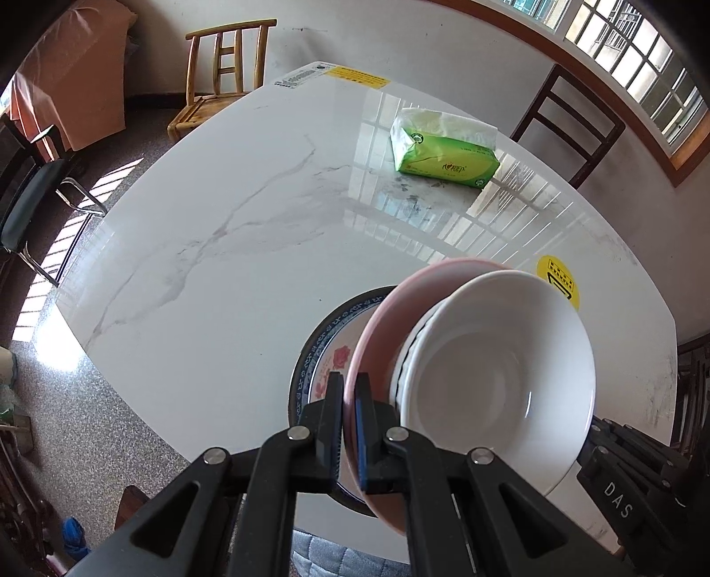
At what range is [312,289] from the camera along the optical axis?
255 mm

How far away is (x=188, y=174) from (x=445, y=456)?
1.308 ft

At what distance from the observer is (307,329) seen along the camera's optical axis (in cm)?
24.2

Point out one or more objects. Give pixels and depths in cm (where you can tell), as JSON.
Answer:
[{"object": "pink plate", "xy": [377, 320]}, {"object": "flowered plate", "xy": [329, 360], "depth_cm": 19.8}]

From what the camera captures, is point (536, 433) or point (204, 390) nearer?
point (536, 433)

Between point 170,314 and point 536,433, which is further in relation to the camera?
point 170,314

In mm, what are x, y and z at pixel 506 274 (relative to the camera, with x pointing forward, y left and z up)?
(114, -75, 16)

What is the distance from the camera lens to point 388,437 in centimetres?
7.5

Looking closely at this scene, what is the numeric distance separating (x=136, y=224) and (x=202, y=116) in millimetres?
930

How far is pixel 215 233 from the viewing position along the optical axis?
263mm

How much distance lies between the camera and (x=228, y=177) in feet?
0.95

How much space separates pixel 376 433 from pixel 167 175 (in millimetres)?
403

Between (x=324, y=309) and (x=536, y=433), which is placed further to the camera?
(x=324, y=309)

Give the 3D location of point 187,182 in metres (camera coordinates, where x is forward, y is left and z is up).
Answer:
(0.283, 0.213, 0.163)

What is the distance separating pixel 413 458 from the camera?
0.07 m

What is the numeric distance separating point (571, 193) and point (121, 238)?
799mm

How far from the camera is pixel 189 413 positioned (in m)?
0.20

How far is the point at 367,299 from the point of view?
218 millimetres
